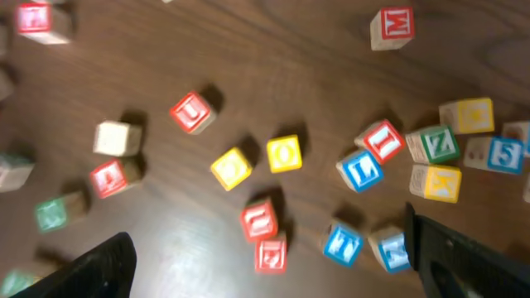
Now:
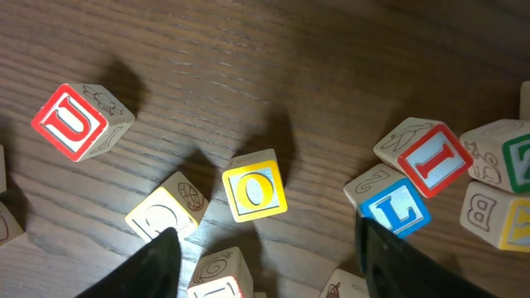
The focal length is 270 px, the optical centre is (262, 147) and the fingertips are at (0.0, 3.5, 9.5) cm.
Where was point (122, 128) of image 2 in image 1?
[211, 119]
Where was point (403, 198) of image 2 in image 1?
[367, 163]
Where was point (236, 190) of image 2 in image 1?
[274, 153]
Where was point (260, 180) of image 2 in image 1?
[288, 148]
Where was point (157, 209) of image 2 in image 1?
[228, 162]
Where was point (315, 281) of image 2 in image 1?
[316, 226]
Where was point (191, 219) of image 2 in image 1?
[247, 169]
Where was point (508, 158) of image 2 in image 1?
[425, 143]
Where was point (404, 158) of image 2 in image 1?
[367, 139]
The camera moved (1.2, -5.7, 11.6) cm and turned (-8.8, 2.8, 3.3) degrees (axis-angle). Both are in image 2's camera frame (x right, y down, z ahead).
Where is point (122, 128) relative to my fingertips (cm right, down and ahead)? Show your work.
Same point in image 1: (211, 119)
Lens distortion: small
Corrected for the turn = (211, 119) rotated by (8.8, -2.8, -3.3) degrees = (193, 79)
Parallax in x = 193 - 122 = 71 px
Pixels from centre = 193 - 262 = -69 px
Depth = (focal length · move right - pixels from centre · move ahead) / parallax = (270 · 1.2 - (-69) · 11.6) / 71 = (324 - (-800.4)) / 71 = 1124.4 / 71 = 15.8 cm
Right of the camera = (x - centre x) · depth / focal length = (122 - 262) · 15.8 / 270 = -8.2 cm
Down from the camera = (y - centre y) · depth / focal length = (128 - 147) · 15.8 / 270 = -1.1 cm
Offset = (right, down, depth) - fingertips = (-8.2, -1.1, 15.8) - (0.0, 3.5, 9.5) = (-8.2, -4.6, 6.3) cm
Between the fingers? no
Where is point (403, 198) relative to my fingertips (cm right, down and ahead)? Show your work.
Same point in image 1: (367, 163)
Lens distortion: small
Corrected for the turn = (367, 163) rotated by (8.8, -2.8, -3.3) degrees = (352, 116)
Parallax in y = 116 - 198 = -82 px
Pixels from centre = 116 - 147 = -31 px
Depth = (focal length · move down - pixels from centre · move ahead) / parallax = (270 · (-5.7) - (-31) · 11.6) / (-82) = (-1539 - (-359.6)) / (-82) = -1179.4 / (-82) = 14.4 cm
Right of the camera = (x - centre x) · depth / focal length = (403 - 262) · 14.4 / 270 = 7.5 cm
Down from the camera = (y - centre y) · depth / focal length = (198 - 147) · 14.4 / 270 = 2.7 cm
Offset = (right, down, depth) - fingertips = (7.5, 2.7, 14.4) - (0.0, 3.5, 9.5) = (7.5, -0.8, 4.9) cm
Between the fingers? no
